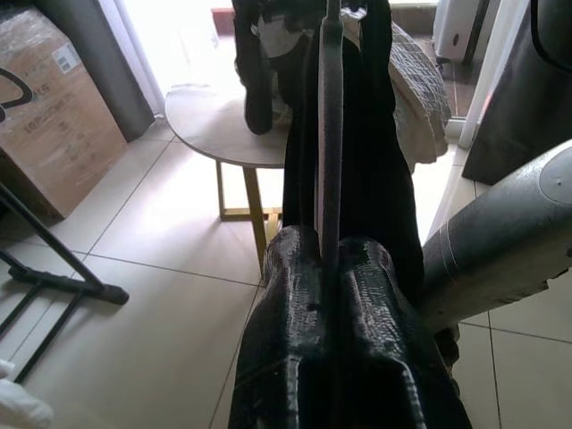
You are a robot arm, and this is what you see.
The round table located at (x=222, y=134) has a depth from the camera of 65.6 cm.
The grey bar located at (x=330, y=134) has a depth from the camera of 8.3 cm.
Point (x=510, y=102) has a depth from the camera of 92.6 cm.
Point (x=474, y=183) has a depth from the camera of 111.1 cm.
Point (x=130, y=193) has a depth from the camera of 116.5 cm.
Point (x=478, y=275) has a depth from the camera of 30.5 cm.
